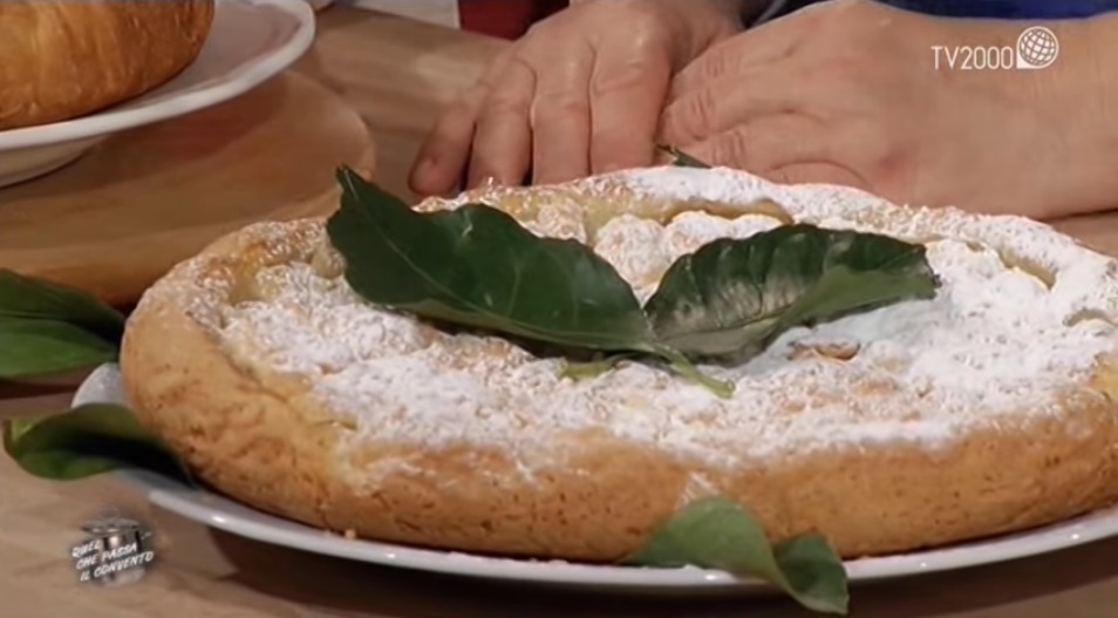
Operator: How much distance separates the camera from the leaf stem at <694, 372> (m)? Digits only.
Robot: 0.816
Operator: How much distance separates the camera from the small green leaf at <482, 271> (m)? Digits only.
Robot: 0.843
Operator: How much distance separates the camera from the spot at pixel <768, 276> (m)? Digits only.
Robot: 0.843
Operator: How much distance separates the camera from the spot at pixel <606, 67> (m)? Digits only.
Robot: 1.215
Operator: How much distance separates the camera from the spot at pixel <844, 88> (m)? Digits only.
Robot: 1.165
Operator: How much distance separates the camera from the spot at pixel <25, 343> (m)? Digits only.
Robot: 0.874
